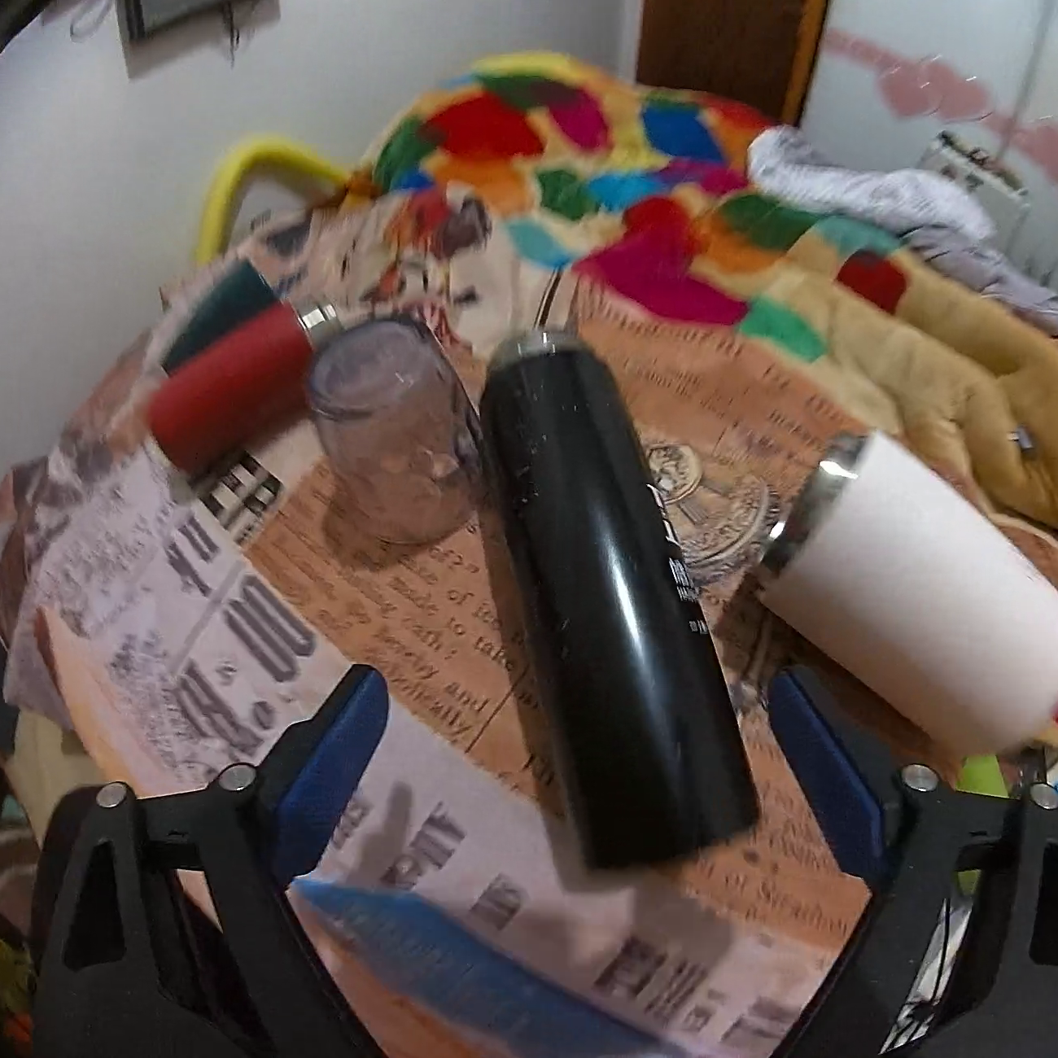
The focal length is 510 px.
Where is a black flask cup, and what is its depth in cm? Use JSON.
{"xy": [652, 766], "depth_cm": 13.3}
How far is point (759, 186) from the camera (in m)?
0.556
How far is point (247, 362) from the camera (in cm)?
22.1
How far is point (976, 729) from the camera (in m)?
0.140
